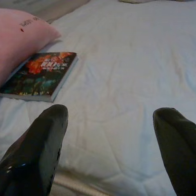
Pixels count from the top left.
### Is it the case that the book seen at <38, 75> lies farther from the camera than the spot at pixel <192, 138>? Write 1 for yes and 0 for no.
1

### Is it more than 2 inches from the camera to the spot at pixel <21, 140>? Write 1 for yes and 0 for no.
1

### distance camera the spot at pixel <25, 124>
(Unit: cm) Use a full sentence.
The z-distance from the camera to the spot at pixel <25, 124> is 34.6 centimetres.

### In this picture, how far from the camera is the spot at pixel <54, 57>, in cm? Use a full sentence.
The spot at pixel <54, 57> has a depth from the camera of 51.2 centimetres.

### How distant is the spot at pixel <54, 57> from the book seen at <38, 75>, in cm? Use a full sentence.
The distance from the book seen at <38, 75> to the spot at pixel <54, 57> is 9.9 centimetres.

